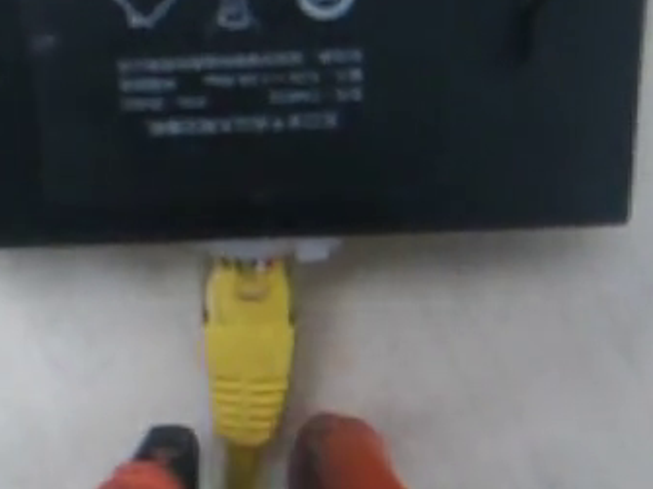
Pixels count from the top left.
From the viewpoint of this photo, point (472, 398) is 14 centimeters away.
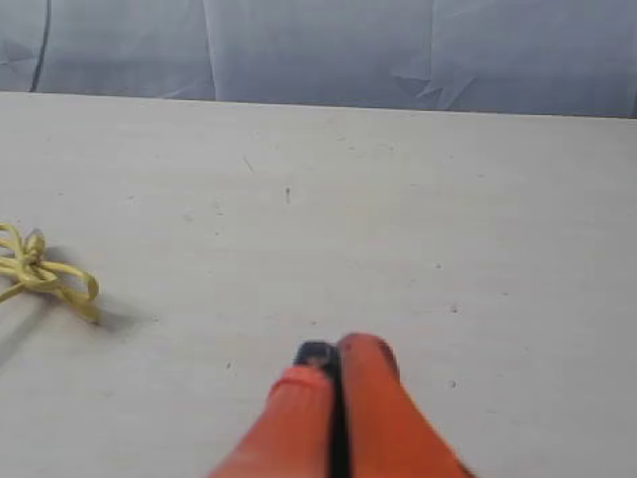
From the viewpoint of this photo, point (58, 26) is 76 centimeters away.
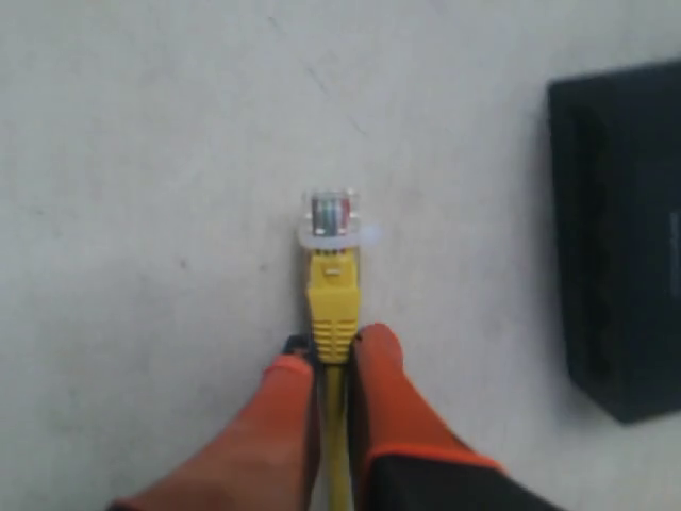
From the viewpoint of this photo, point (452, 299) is 13 centimeters away.
